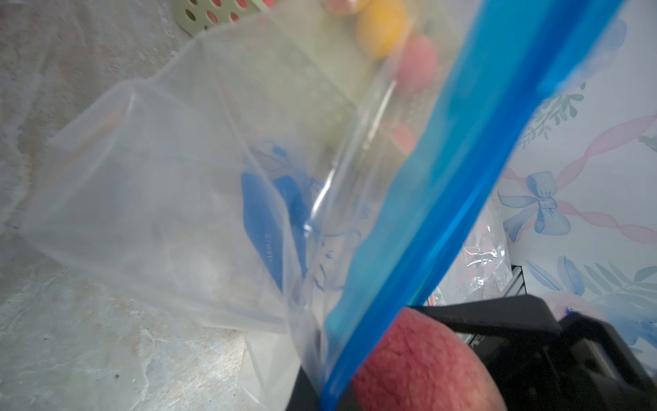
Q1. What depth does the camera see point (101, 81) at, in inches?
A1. 6.3

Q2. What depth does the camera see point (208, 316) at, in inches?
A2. 7.3

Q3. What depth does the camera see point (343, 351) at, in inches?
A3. 3.1

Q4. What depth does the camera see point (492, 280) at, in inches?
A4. 19.6

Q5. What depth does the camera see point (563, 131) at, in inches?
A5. 19.4

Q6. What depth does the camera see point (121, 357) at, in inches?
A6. 6.1

